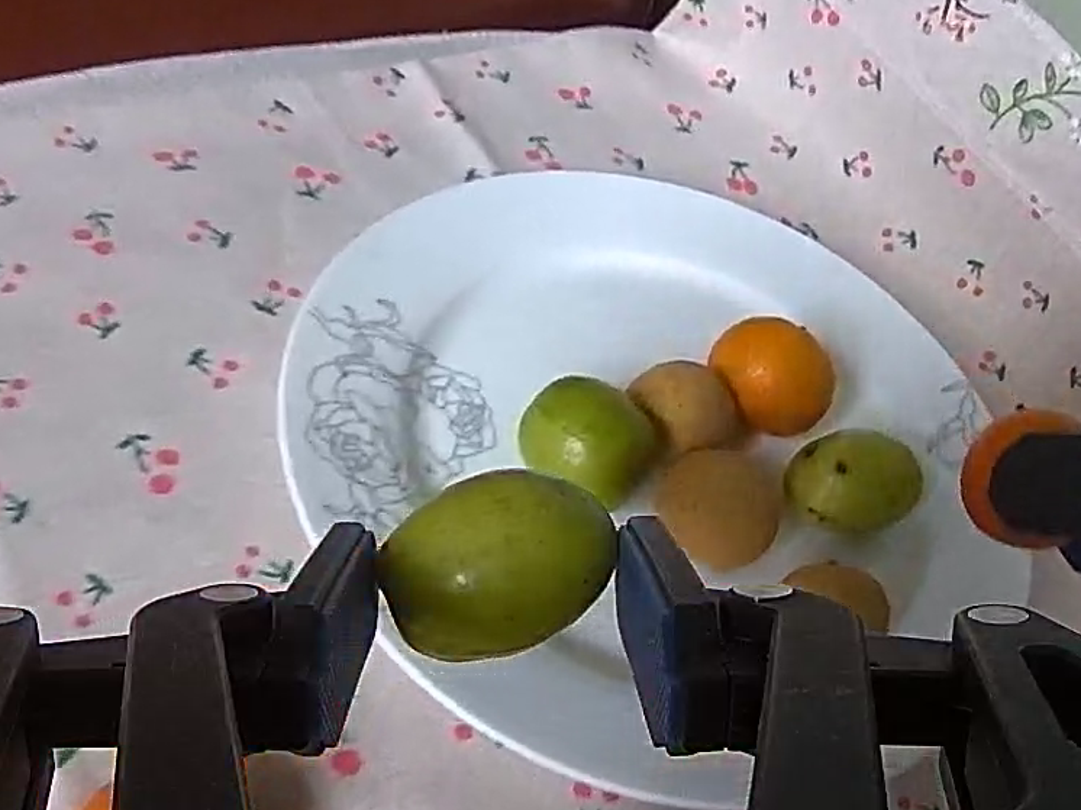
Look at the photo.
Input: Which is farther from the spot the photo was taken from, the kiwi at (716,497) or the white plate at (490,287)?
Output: The white plate lies farther out.
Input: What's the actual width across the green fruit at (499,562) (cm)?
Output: Probably around 3.1 cm.
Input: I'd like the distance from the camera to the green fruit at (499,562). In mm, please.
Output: 134 mm or so.
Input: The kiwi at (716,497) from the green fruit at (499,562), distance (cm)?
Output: They're about 12.0 cm apart.
